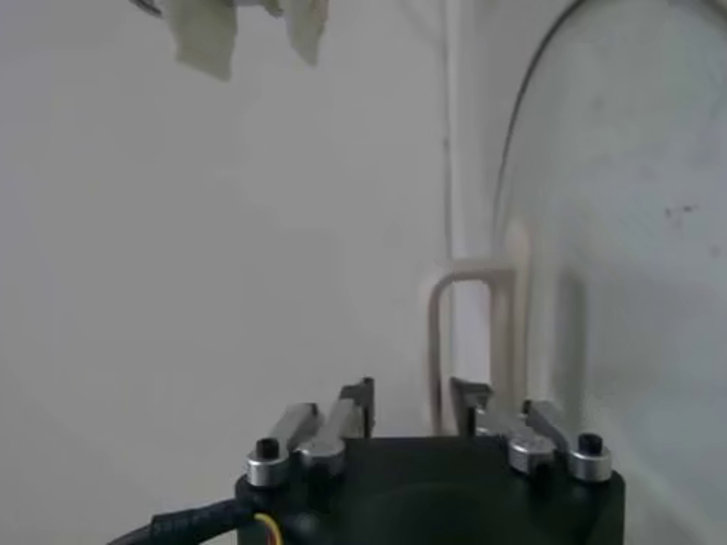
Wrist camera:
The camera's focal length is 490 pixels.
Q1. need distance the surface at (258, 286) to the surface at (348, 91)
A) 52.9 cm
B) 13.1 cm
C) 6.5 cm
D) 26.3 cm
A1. D

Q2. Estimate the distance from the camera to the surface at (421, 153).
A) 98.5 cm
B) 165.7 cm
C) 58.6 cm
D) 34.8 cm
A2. C

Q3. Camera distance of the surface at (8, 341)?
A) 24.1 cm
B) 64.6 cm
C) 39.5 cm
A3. B

